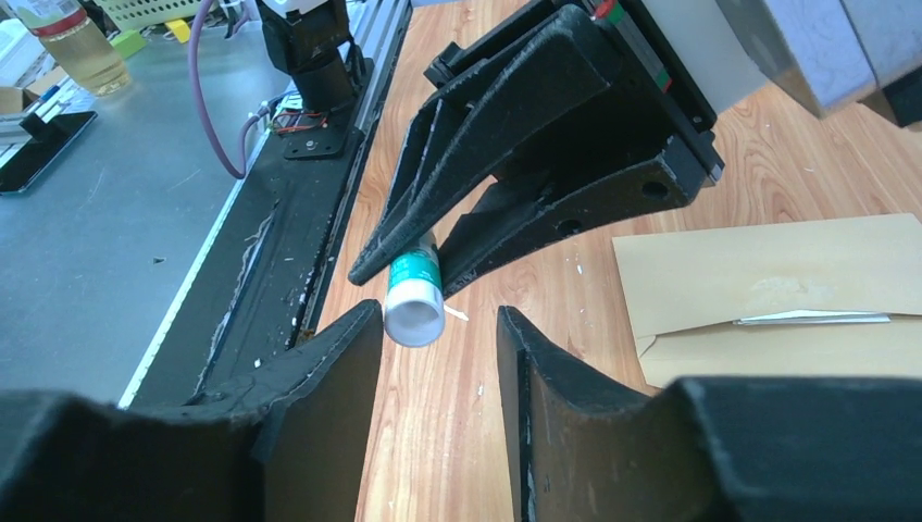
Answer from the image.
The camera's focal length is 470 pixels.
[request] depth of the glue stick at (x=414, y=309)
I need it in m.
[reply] around 0.146 m
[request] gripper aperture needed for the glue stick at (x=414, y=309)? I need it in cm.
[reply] around 1.7 cm
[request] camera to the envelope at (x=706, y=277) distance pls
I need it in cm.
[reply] around 34.4 cm
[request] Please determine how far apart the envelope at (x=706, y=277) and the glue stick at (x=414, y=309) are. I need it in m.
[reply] around 0.280 m
